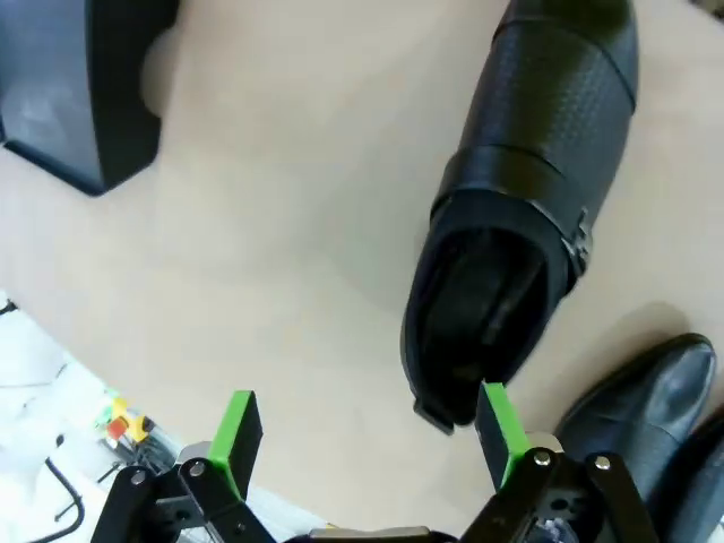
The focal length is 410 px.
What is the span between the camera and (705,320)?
0.214 m

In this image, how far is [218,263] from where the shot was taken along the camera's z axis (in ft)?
1.109

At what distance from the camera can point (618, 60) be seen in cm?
15.6

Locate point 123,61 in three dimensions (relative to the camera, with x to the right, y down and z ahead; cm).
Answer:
(-17.6, -16.1, 23.6)

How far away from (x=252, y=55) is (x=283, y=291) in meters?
0.183

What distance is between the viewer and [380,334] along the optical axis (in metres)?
0.308

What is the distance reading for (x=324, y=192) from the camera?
0.919 ft

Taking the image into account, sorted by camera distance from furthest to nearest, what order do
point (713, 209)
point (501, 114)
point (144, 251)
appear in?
point (144, 251) → point (713, 209) → point (501, 114)

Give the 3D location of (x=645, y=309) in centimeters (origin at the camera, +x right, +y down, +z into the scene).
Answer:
(19.0, 2.0, 22.9)

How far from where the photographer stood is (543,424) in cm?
29.0

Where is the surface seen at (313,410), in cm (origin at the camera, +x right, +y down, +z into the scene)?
(-4.5, 12.1, 36.6)

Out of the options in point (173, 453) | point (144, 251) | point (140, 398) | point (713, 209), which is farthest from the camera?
point (173, 453)

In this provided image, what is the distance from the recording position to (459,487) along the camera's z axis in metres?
0.346

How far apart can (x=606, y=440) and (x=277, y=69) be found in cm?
34.0

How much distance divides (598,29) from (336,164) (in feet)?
0.604

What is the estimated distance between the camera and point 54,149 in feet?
0.903

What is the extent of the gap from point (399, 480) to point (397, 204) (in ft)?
0.874

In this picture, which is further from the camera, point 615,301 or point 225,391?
point 225,391

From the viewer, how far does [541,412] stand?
0.287 metres

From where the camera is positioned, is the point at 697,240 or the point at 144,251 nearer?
the point at 697,240

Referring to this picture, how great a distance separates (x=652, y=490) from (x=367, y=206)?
29.7cm

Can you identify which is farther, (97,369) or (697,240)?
(97,369)

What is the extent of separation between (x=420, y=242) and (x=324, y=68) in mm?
134
